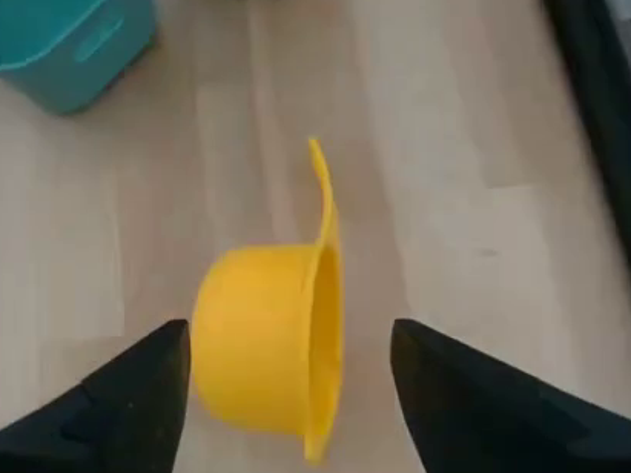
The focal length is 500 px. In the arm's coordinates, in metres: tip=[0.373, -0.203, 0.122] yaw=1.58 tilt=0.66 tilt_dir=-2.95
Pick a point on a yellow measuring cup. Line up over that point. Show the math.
Yellow measuring cup: pixel (251, 349)
Spot straight below the gripper: (301, 371)
Error right in the image ≈ -0.015 m
Error up in the image ≈ 0.007 m
Image right, in the arm's axes = (cos(yaw), sin(yaw)) = (cos(1.58), sin(1.58)) = (-0.009, 1.000)
Image up, in the arm's axes = (-sin(yaw), cos(yaw)) = (-1.000, -0.009)
Move = error right × image right + error up × image up = -0.015 × (-0.009, 1.000) + 0.007 × (-1.000, -0.009) = (-0.007, -0.015) m
New position = tip + move = (0.373, -0.203) + (-0.007, -0.015) = (0.366, -0.218) m
Distance to move = √((-0.007)² + (-0.015)²) = 0.017 m
Lined up before the move (within 0.02 m)? 0.017 < 0.02, so yes
